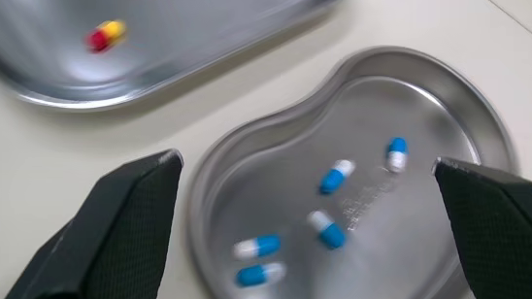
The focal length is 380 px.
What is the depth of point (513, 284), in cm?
7.0
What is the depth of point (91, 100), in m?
0.157
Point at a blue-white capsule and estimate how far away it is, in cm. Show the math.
Pixel: (344, 168)
Edges: (321, 192), (349, 161)
Span in the image = sqrt((349 - 321)^2 + (192 - 161)^2) = 42 px
Real span: about 2.1 cm
Depth = focal length * real span / span in the image = 380 * 2.1 / 42 = 19.0 cm
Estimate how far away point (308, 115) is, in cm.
18.3
